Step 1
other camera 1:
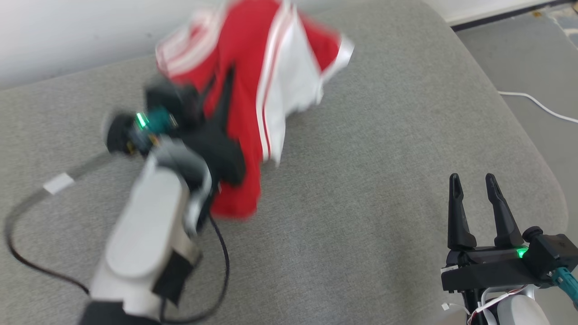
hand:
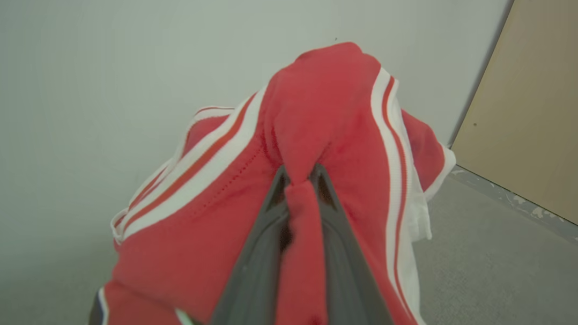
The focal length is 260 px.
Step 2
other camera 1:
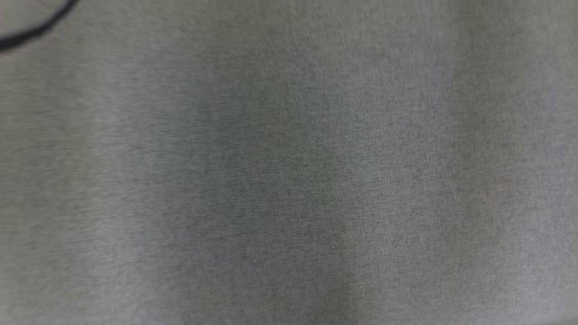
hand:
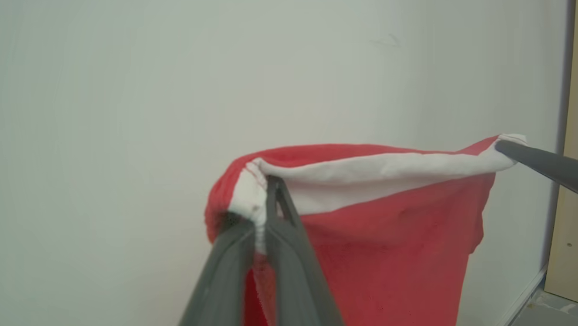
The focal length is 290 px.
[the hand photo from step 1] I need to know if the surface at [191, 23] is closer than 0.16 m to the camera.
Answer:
No.
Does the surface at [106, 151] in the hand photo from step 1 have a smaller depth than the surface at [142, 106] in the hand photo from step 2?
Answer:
No.
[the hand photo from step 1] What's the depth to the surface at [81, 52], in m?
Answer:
0.305 m.
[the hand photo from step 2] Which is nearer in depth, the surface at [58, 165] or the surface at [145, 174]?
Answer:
The surface at [58, 165].
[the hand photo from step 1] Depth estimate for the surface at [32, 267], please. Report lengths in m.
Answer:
0.367 m.
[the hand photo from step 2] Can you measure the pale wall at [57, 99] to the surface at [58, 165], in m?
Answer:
0.056 m.
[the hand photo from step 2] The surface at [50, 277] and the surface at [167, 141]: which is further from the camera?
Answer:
The surface at [167, 141].
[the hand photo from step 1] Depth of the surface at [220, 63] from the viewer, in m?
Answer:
0.415 m.
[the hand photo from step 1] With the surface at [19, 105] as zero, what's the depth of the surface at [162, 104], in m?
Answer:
0.098 m.
